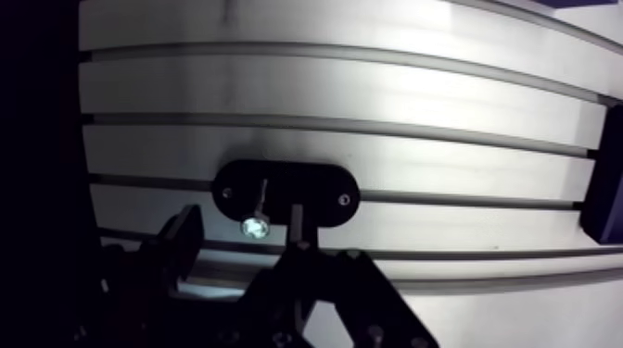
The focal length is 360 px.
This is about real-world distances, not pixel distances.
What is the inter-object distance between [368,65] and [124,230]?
0.767ft

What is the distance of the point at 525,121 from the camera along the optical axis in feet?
0.76

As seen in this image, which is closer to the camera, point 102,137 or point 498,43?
point 498,43

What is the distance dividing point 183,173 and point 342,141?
0.388 ft

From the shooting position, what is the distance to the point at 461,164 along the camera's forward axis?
0.25 meters

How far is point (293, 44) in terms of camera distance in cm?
22.5

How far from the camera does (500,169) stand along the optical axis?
9.70 inches

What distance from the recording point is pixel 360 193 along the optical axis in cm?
24.6

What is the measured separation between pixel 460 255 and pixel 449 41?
173 mm

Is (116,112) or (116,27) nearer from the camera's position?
(116,27)

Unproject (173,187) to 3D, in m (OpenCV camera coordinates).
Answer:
(-0.103, 0.003, 0.260)

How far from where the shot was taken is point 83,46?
0.22m

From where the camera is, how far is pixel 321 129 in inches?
9.60

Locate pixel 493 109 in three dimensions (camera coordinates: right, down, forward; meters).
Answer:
(0.136, -0.054, 0.231)

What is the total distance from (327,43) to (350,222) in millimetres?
130

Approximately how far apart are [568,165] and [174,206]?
32.8cm

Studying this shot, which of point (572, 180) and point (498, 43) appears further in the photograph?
point (572, 180)

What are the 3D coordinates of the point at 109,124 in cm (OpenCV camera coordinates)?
(-15.2, -4.6, 24.0)

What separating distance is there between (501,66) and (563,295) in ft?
0.79

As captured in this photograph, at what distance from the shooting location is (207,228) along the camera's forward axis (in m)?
0.27

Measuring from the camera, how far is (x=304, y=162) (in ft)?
0.81
